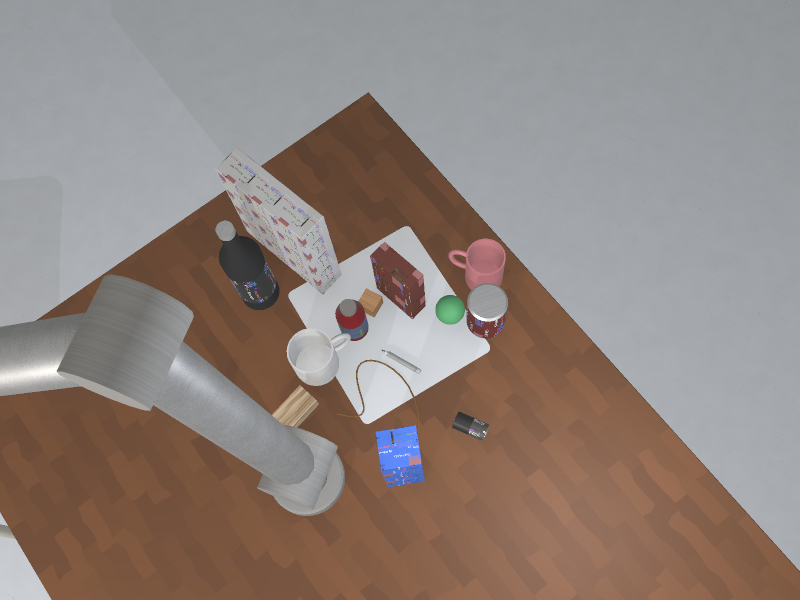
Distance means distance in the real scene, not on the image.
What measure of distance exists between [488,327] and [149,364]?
836 millimetres

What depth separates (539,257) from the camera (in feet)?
8.72

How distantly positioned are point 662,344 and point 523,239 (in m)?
0.51

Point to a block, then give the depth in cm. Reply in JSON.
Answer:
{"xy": [296, 408], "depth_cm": 165.0}

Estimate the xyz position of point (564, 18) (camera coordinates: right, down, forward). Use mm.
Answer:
(542, -928, 2941)

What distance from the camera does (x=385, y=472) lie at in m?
1.47

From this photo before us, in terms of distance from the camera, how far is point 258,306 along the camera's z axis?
1.73 meters

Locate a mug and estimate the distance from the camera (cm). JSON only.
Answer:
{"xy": [315, 355], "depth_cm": 170.9}

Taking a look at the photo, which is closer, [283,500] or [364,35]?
[283,500]

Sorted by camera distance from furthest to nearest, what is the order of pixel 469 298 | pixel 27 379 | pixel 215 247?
pixel 215 247
pixel 469 298
pixel 27 379

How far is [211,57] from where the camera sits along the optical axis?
296.1 cm

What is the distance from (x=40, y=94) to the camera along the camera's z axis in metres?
2.95

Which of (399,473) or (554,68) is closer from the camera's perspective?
(399,473)

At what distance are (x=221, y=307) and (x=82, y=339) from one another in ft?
2.78

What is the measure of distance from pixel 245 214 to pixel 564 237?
1.27 m

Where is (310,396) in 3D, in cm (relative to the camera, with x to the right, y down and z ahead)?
(-16.6, 17.9, 165.6)

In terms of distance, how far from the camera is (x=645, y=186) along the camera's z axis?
271.8 centimetres

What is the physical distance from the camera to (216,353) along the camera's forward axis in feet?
5.66

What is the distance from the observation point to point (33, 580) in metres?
2.41
